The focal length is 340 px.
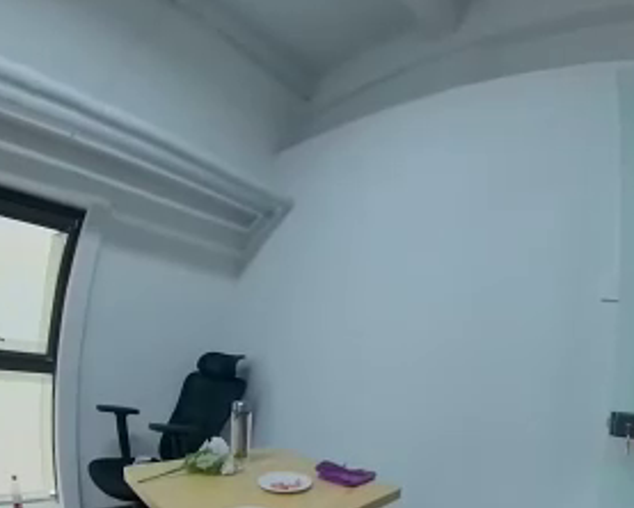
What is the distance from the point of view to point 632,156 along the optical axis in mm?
946

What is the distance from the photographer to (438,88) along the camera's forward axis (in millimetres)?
2028

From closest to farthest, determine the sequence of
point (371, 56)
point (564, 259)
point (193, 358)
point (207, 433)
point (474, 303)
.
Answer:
point (564, 259)
point (474, 303)
point (207, 433)
point (193, 358)
point (371, 56)

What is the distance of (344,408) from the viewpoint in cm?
158.5

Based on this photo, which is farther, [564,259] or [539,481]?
[564,259]

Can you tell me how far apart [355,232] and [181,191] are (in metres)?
1.246

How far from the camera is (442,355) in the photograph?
4.186 ft

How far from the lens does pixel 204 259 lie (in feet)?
8.438

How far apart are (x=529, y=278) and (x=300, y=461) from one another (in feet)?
3.565

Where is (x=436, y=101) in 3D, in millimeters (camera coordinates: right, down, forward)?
(553, -829, 1815)

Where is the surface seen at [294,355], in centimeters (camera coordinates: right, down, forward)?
(-14.6, 54.9, 197.2)

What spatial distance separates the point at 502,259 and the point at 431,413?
0.685 meters

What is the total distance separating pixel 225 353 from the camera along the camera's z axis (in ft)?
8.289

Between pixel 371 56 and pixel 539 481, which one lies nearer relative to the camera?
pixel 539 481

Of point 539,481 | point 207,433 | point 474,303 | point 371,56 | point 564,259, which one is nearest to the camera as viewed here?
point 539,481

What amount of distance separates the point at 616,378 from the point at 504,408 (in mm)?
422

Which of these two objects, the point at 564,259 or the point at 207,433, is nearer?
the point at 564,259

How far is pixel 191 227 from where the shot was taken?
2.541 meters

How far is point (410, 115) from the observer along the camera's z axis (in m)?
1.913

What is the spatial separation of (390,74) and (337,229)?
1223 mm

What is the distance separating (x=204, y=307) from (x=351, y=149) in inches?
54.08

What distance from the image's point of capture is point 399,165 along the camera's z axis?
1827 millimetres

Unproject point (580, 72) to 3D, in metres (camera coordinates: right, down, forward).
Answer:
(1.031, -0.918, 1.265)
